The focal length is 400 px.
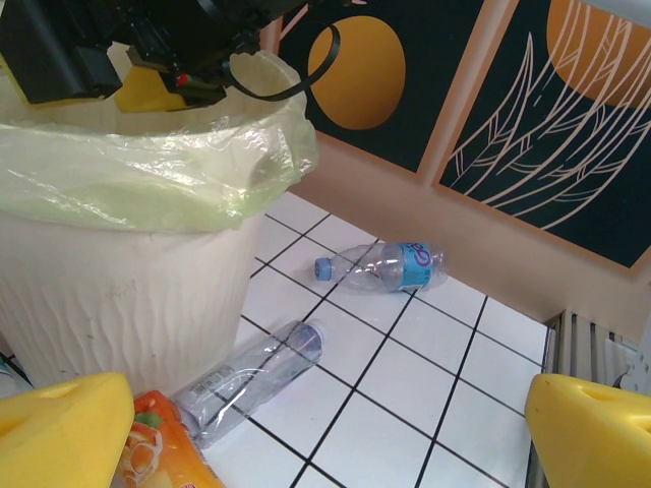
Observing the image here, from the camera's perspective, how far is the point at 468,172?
64.7 cm

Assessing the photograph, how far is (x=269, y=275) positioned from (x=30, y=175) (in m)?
0.40

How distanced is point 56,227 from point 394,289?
0.45m

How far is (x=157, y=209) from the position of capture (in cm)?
22.1

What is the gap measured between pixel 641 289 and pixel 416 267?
34.9 cm

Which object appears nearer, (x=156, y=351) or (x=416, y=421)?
(x=156, y=351)

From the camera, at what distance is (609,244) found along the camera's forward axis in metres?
0.59

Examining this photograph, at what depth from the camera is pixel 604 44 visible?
494 millimetres

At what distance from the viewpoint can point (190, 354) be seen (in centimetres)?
35.5

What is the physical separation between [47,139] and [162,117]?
0.780 feet

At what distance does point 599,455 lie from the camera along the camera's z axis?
0.07 meters

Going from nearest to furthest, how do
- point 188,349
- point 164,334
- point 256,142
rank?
point 256,142 < point 164,334 < point 188,349

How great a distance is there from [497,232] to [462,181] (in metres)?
0.10

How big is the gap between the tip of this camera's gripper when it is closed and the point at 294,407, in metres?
0.36

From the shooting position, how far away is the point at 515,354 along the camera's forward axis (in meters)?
0.56

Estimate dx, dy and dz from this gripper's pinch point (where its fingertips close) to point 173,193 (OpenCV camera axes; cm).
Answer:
(-8.2, -6.3, 12.2)

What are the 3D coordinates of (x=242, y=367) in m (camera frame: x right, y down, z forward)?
(-0.091, 0.136, 0.449)

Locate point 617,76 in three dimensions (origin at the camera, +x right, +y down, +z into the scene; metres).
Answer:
(0.371, -0.214, 0.502)

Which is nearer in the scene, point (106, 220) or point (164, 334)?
point (106, 220)

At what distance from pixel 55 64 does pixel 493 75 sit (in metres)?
0.55

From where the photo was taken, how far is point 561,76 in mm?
530

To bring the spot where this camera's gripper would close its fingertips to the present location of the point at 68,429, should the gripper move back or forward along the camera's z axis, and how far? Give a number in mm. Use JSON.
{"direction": "back", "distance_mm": 22}

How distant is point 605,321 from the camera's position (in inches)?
25.30

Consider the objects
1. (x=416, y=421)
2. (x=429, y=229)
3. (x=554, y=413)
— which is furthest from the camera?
(x=429, y=229)

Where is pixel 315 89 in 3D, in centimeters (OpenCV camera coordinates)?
(-1.4, -27.8, 71.4)

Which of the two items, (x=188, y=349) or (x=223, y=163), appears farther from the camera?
(x=188, y=349)

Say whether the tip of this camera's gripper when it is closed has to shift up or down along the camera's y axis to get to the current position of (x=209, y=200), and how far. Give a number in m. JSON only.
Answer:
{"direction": "up", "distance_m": 0.060}
